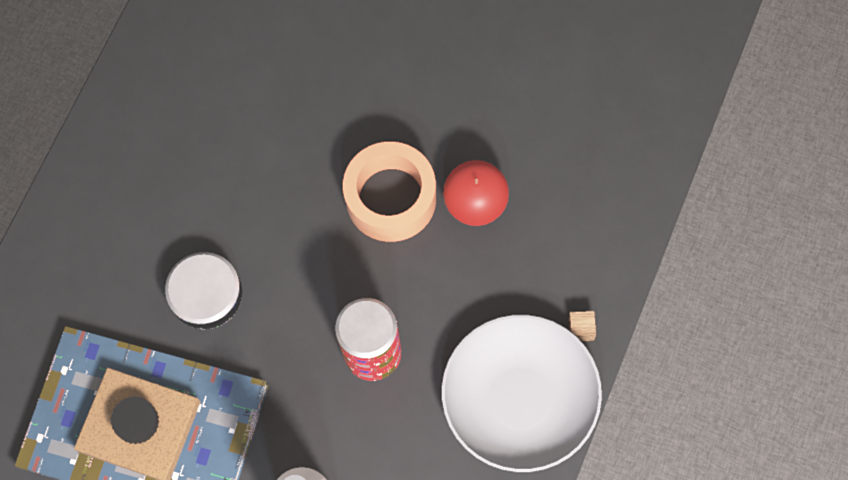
Which is at less depth: the surface at [713, 318] or the cap at [134, 420]?
The cap at [134, 420].
Check whether the distance from the camera to the box at [147, 453] is below 0.7 meters. (yes/no)
No.
In terms of depth, which comes first from the camera: the surface at [14, 36] or the book at [81, 382]?
The book at [81, 382].
